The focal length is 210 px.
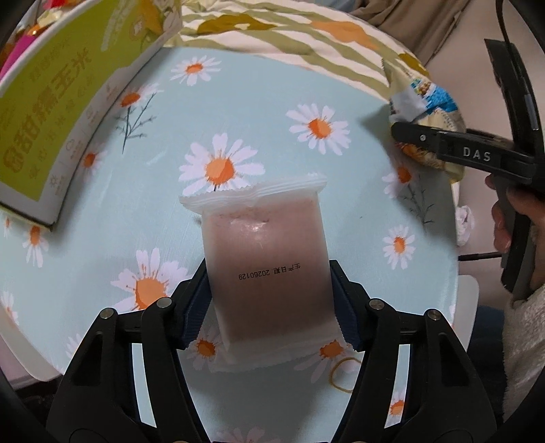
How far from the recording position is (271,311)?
105 mm

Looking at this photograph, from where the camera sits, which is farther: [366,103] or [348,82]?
[348,82]

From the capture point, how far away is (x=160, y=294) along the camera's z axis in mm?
125

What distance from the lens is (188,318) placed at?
0.08 m

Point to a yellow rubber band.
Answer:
(344,373)

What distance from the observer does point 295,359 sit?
12.4 cm

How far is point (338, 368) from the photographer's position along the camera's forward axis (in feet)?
0.42

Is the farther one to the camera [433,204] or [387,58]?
[387,58]

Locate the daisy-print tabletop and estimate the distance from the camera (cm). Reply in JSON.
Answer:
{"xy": [102, 273], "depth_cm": 11.8}

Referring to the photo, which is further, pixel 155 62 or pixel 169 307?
pixel 155 62

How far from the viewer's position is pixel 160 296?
0.12m

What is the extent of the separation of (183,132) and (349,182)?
0.497 ft

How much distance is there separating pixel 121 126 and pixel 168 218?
11.2cm

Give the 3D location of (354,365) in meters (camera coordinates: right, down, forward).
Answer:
(0.068, 0.129, 0.130)

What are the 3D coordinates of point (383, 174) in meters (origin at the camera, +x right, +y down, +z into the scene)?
(0.110, -0.035, 0.186)

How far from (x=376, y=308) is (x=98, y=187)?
0.701 feet

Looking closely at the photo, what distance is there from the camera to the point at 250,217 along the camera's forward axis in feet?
0.37

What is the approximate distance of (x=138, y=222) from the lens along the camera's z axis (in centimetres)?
13.6

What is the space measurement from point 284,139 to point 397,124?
4.03 inches
